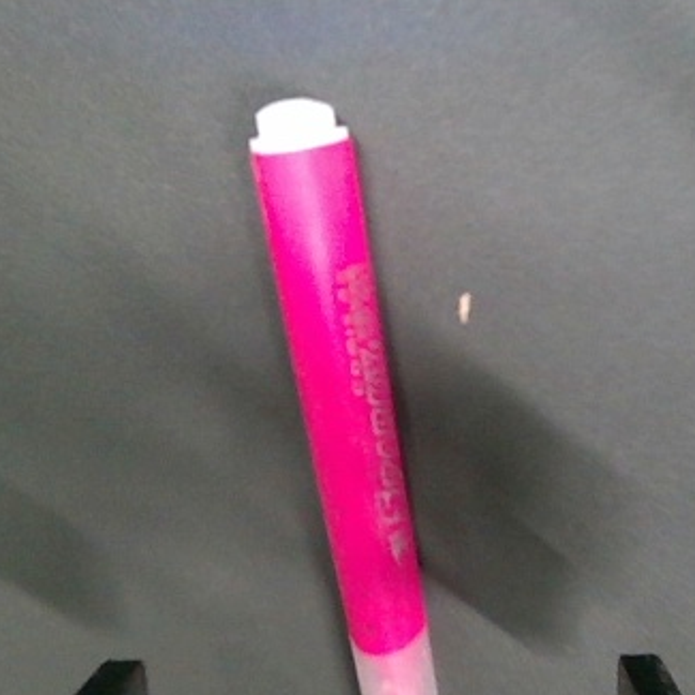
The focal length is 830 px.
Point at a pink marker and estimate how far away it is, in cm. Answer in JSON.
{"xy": [300, 146], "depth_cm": 11.9}
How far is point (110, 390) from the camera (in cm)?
15.1
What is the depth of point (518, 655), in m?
0.167
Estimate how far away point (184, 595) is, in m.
0.168
